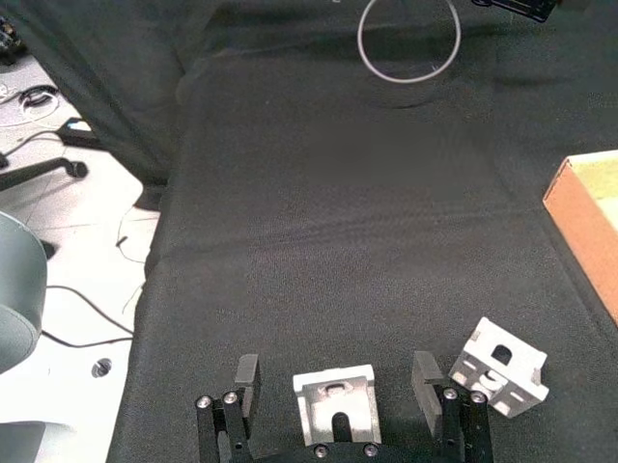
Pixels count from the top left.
What's the depth to the grey metal angle iron at (335, 414)?
=> It's roughly 18 cm from the lens.
What's the straight distance from the spot at (250, 192) over to the grey metal angle iron at (335, 414)?
=> About 17 cm, straight-line.
Is the spot at (591, 15) at less than 20 cm from the camera?
=> No
Judge whether the spot at (250, 192) lies more than 50 cm away from the camera.
=> No
hey which is further back, the spot at (553, 125) or the spot at (483, 313)
=> The spot at (553, 125) lies farther out.
